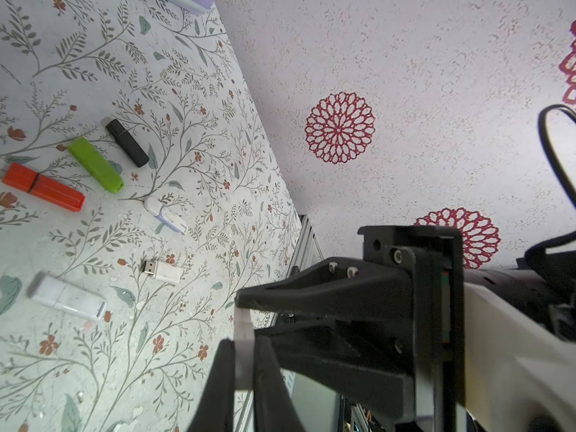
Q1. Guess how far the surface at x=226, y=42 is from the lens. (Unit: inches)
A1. 19.3 in

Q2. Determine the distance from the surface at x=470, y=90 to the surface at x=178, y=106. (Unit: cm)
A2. 61.0 cm

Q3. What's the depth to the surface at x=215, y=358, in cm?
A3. 7.6 cm

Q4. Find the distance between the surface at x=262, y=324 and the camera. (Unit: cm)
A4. 45.1 cm

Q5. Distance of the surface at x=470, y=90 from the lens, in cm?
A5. 58.6 cm

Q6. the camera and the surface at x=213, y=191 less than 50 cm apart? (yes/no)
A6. yes

